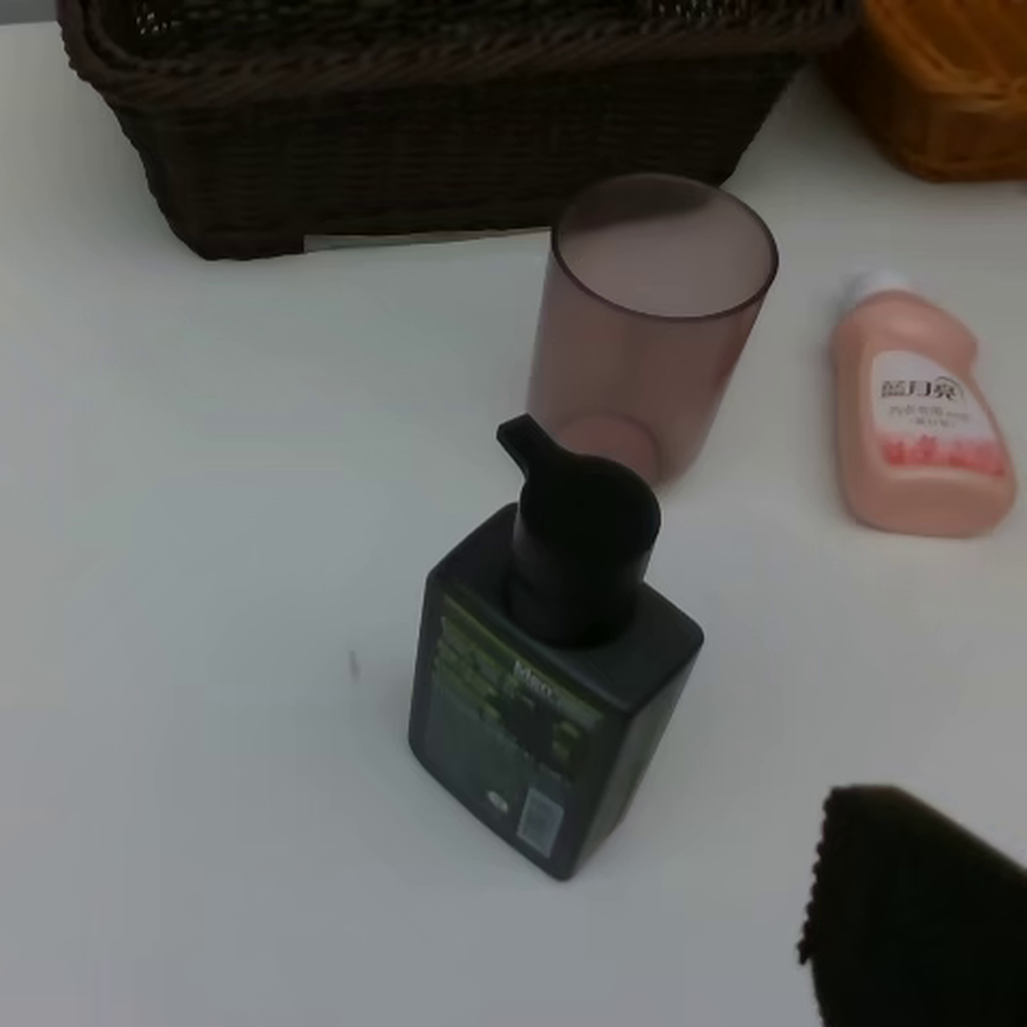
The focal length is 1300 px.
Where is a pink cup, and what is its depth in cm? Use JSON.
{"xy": [653, 324], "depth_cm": 40.7}
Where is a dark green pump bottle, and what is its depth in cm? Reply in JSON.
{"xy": [553, 662], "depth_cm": 31.6}
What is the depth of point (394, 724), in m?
0.43
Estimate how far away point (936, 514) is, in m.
0.47
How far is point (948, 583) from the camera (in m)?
0.47
